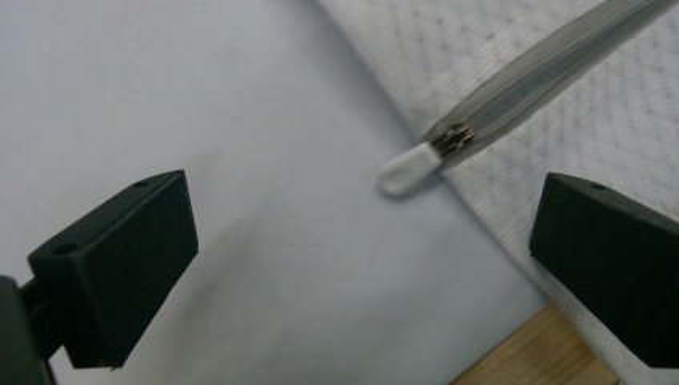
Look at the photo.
Along the viewing direction, how far away is point (293, 225), in cm?
=> Close to 11.8 centimetres.
Along the viewing direction, how far away is point (383, 308), in cm?
=> Close to 11.9 centimetres.
Along the viewing direction, how far away is point (494, 199), in cm?
=> Close to 11.8 centimetres.
Along the viewing direction, how far away is point (511, 29), in cm?
=> Close to 12.2 centimetres.
Along the viewing direction, how far away is point (598, 190), in cm?
=> Close to 7.7 centimetres.
Along the viewing direction, how far away is point (588, 85), in cm?
=> Close to 12.1 centimetres.
Give the depth of point (381, 246) relative to the camera. Measure in cm.
=> Close to 12.0 centimetres.
